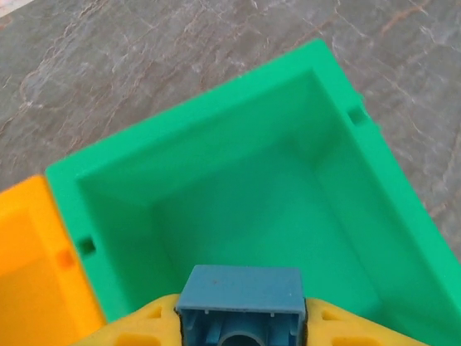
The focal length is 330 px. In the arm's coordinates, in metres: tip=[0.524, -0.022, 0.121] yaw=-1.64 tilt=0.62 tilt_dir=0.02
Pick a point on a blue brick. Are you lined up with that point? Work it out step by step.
Blue brick: at (239, 301)
Going straight down, the gripper lands at: (250, 316)
Offset right in the image ≈ -0.001 m
Offset up in the image ≈ 0.007 m
Image right, in the arm's axes = (cos(yaw), sin(yaw)) = (cos(-1.64), sin(-1.64)) = (-0.069, -0.998)
Image up, in the arm's axes = (-sin(yaw), cos(yaw)) = (0.998, -0.069)
Move = offset right × image right + offset up × image up = -0.001 × (-0.069, -0.998) + 0.007 × (0.998, -0.069) = (0.007, 0.001) m
Goal = tip + move = (0.524, -0.022) + (0.007, 0.001) = (0.531, -0.021) m
Distance to move = √(0.007² + 0.001²) = 0.007 m
Lined up (within 0.02 m)? 0.007 < 0.02, so yes
